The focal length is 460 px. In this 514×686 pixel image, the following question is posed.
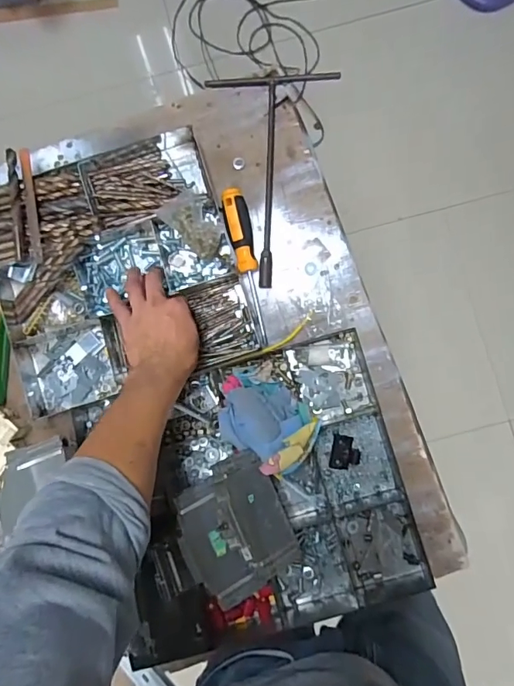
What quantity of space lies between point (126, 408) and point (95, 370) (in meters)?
0.202

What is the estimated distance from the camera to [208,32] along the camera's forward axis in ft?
4.283

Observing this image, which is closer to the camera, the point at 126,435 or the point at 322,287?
the point at 126,435

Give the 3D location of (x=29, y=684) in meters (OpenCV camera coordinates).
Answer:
(-0.101, 0.151, 0.206)

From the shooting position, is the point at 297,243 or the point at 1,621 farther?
the point at 297,243

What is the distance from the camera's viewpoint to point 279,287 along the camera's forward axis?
0.607 meters

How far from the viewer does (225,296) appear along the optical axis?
605 mm

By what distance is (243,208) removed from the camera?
0.593 m

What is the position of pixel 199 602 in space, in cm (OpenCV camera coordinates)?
(-6.7, 30.0, 53.7)

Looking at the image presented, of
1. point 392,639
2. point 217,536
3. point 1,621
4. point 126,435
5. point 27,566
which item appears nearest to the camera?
point 1,621

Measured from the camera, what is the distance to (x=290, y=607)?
564 millimetres

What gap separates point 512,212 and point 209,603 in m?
1.185

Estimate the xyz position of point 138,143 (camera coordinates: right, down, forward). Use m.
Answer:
(-0.158, -0.265, 0.613)

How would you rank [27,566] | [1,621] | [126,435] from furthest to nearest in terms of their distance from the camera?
1. [126,435]
2. [27,566]
3. [1,621]

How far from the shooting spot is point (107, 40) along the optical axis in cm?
136.5

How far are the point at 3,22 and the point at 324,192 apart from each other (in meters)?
1.271

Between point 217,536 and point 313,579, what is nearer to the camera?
point 217,536

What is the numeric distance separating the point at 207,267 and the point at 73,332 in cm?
19.9

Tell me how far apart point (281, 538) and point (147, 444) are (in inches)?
7.70

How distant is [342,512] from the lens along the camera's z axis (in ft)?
1.869

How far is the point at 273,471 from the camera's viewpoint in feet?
1.671

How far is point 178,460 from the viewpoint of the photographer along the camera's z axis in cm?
59.2

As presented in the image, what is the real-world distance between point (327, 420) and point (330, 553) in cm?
16.2
